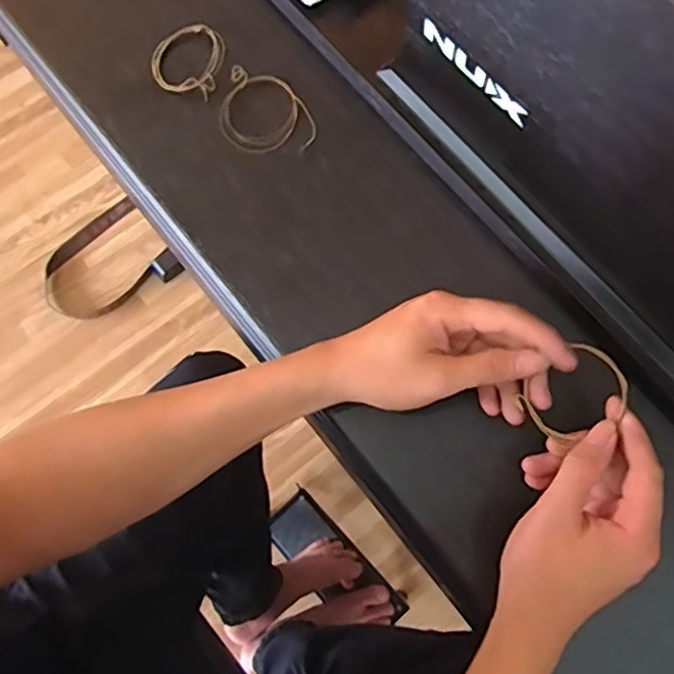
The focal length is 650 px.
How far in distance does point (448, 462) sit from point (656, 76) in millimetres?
270

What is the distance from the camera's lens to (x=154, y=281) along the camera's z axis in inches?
49.35

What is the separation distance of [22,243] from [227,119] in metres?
0.95

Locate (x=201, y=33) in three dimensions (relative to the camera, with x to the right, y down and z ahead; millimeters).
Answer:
(-107, -241, 514)

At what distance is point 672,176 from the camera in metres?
0.35

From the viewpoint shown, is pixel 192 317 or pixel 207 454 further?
pixel 192 317

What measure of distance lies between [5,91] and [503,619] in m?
1.50

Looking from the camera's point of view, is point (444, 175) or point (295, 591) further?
point (295, 591)

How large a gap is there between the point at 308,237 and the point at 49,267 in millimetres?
949

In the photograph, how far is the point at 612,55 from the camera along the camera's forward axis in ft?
1.07

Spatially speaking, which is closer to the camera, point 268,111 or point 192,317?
point 268,111

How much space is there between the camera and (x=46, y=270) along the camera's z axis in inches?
49.64

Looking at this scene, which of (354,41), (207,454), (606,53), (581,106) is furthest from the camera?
(354,41)

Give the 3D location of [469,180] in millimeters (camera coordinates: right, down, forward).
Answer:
(90, -107, 442)

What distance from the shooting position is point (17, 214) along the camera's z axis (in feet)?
4.27

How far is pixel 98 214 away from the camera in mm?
1319

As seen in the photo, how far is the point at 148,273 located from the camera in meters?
1.25

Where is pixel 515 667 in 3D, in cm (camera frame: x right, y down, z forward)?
(10.0, 18.5, 36.2)

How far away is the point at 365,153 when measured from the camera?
18.87 inches

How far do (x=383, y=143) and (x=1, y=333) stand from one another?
1.01 m

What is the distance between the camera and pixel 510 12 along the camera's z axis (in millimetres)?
367

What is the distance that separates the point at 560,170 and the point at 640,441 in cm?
18.2

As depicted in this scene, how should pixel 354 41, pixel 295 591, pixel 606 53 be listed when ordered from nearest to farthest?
pixel 606 53 → pixel 354 41 → pixel 295 591
